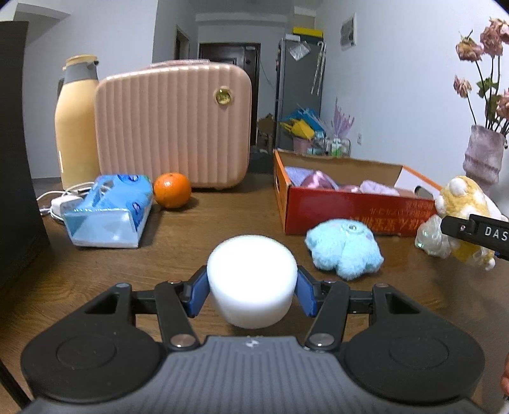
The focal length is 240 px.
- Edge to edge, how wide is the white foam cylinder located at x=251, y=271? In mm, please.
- Just about 50mm.
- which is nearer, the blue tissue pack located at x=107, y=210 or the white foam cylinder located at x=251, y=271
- Should be the white foam cylinder.
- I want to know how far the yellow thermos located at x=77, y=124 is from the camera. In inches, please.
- The yellow thermos located at x=77, y=124 sits about 14.4in away.
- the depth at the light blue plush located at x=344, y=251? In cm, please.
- Maybe 24.3cm.
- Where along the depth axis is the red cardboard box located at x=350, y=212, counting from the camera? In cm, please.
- About 30.1cm from the camera.
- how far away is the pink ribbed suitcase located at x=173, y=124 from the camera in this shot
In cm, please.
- That's 37.5cm.
